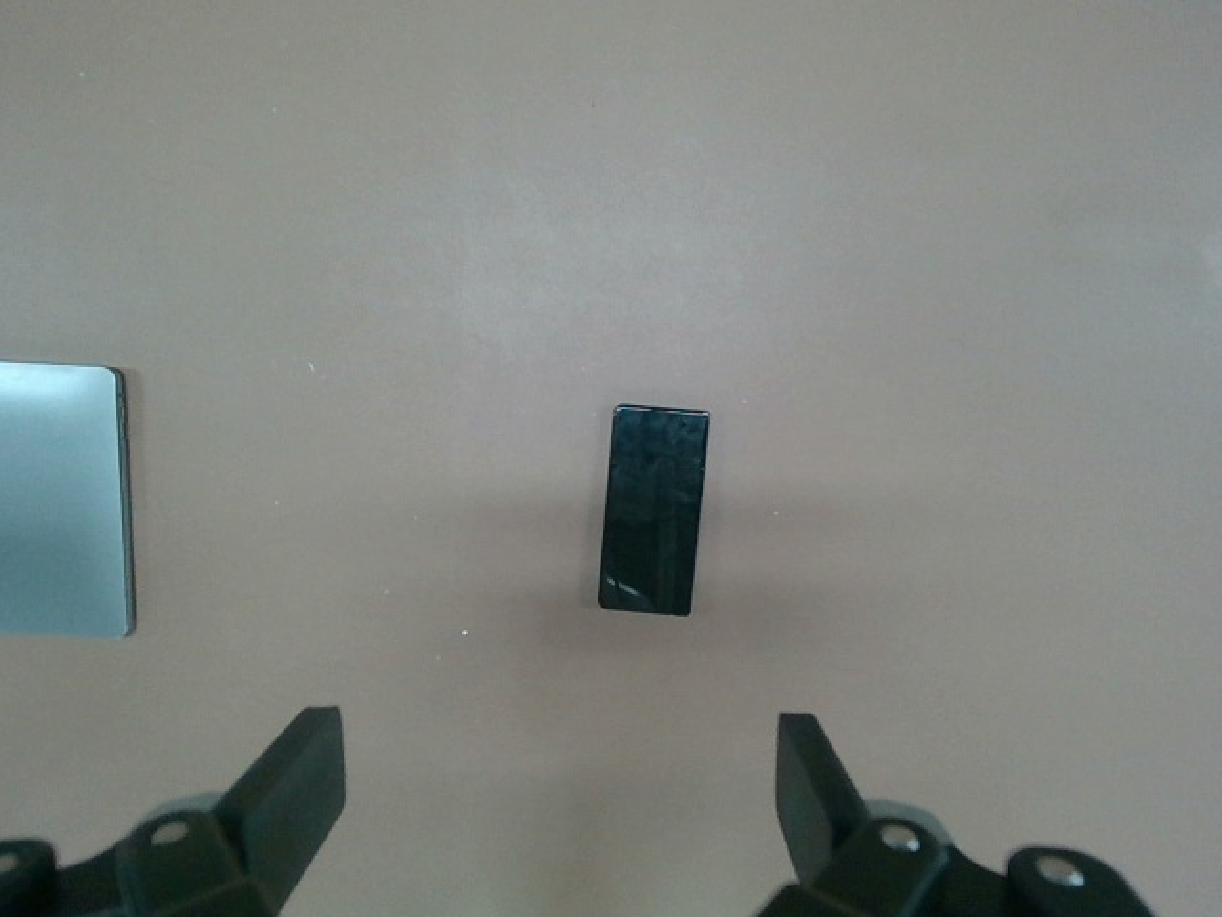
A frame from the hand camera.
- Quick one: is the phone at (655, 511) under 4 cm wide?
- No
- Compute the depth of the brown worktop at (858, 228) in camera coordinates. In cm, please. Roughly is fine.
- 54 cm
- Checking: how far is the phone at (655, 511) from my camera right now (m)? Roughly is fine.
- 0.56 m
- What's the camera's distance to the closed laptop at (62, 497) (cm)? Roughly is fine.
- 56 cm
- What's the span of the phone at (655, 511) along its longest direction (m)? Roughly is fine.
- 0.16 m
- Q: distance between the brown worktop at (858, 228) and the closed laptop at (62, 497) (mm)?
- 633 mm
